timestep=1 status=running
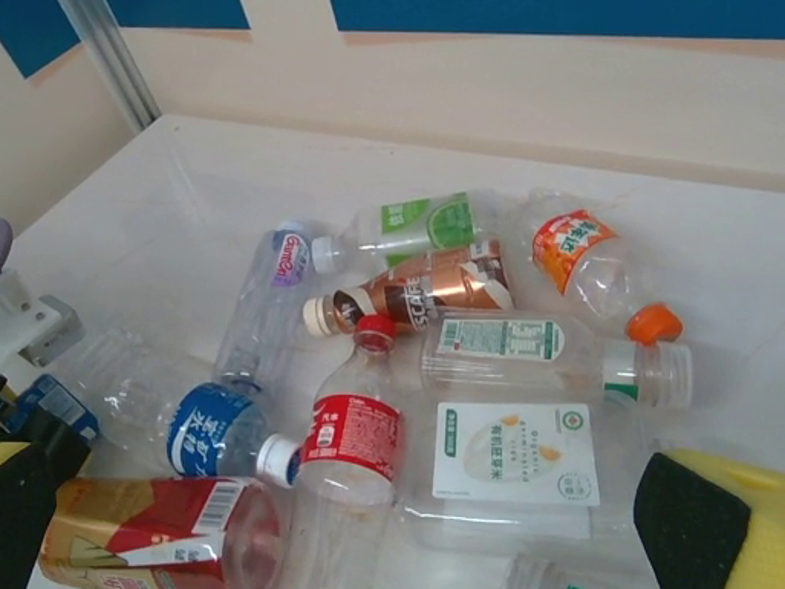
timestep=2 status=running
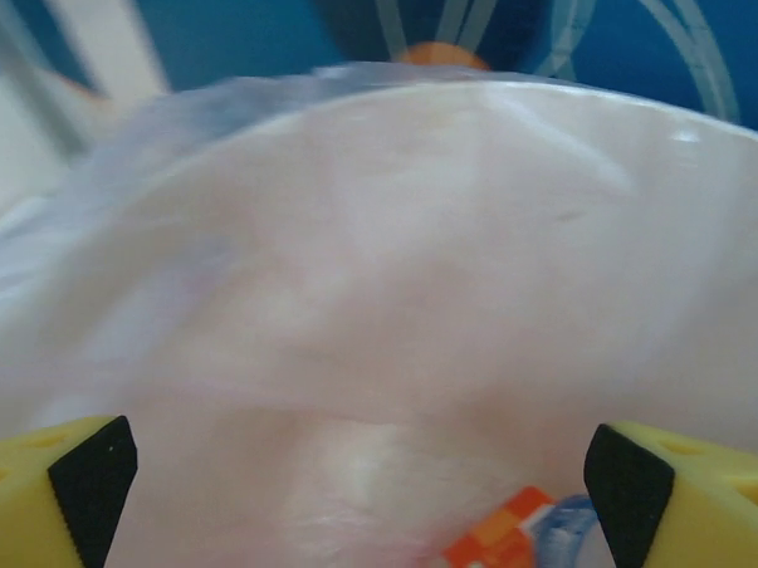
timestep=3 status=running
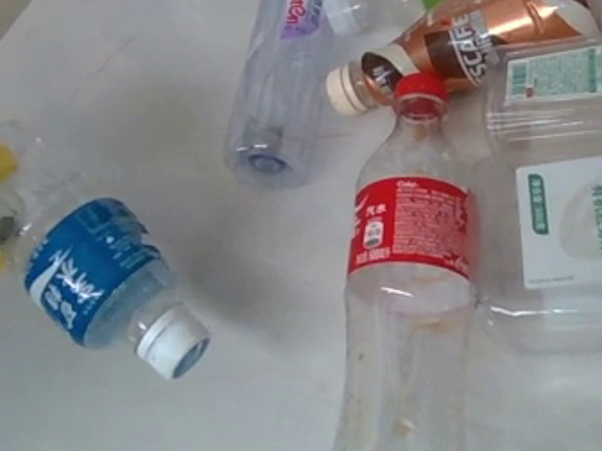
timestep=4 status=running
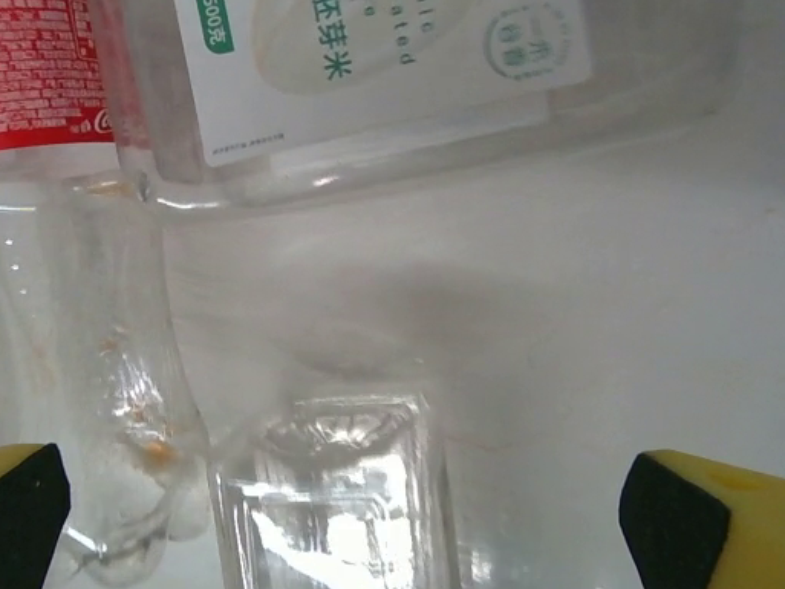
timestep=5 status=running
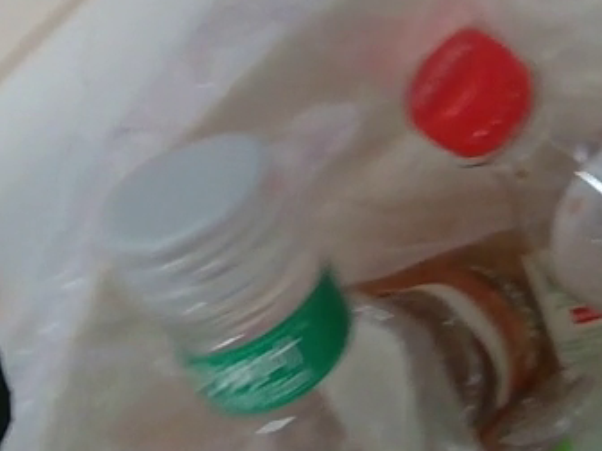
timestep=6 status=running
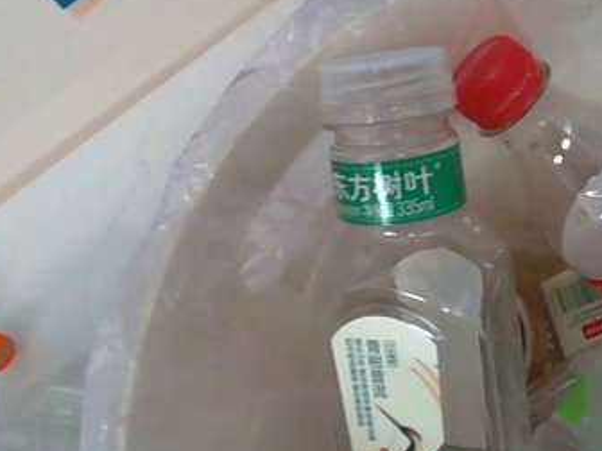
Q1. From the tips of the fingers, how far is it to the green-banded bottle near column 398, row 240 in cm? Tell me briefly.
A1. 11.0 centimetres, roughly.

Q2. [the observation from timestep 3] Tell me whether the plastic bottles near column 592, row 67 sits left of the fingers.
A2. No

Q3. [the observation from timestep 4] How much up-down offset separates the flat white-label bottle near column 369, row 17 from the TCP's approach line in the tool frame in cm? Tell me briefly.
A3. Target offset 6.1 centimetres up.

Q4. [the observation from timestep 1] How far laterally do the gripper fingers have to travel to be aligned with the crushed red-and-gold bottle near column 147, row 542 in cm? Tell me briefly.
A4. It's 10.9 centimetres to the left.

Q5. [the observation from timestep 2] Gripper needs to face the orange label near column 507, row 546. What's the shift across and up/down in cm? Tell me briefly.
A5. 8.8 centimetres to the right and 20.5 centimetres down.

